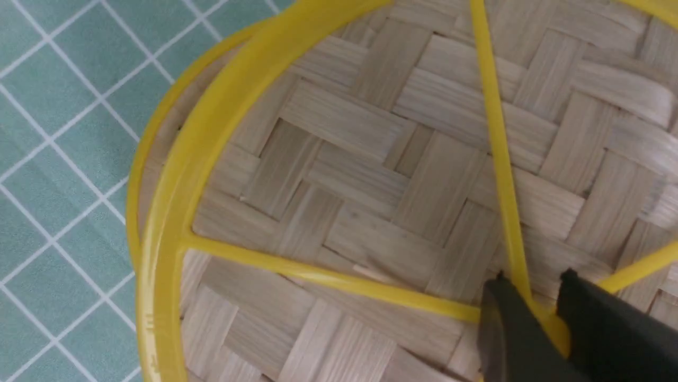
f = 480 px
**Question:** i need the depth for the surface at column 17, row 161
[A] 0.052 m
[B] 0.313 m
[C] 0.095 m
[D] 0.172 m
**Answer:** [B]

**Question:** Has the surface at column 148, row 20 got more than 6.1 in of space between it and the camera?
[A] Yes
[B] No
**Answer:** [A]

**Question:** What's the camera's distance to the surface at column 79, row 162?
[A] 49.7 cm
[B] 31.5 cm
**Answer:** [B]

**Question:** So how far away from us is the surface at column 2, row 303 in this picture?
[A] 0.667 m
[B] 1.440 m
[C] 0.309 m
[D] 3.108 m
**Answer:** [C]

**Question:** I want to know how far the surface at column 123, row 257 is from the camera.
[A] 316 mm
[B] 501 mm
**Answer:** [A]

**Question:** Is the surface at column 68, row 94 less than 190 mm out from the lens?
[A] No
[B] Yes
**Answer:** [A]

